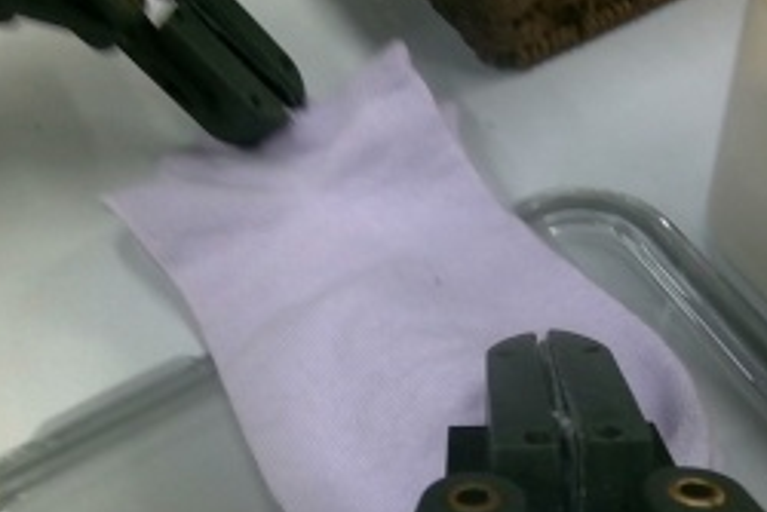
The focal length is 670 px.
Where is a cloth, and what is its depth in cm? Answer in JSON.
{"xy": [348, 256], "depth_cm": 17.2}
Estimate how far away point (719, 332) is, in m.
0.164
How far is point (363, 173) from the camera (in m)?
0.183
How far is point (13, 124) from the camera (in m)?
0.229
